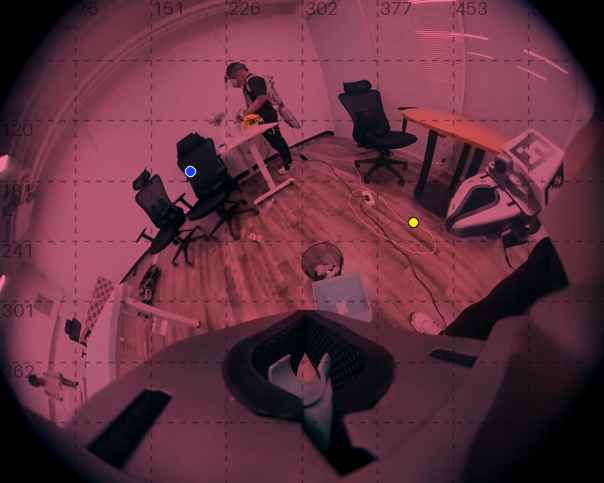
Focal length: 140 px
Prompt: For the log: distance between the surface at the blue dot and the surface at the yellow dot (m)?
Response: The real-world distance between the surface at the blue dot and the surface at the yellow dot is approximately 2.287 m.

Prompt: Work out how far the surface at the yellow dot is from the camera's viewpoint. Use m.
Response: The distance between the lens and the surface at the yellow dot is 1.009 m.

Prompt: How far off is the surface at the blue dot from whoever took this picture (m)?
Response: The distance between the lens and the surface at the blue dot is 1.251 m.

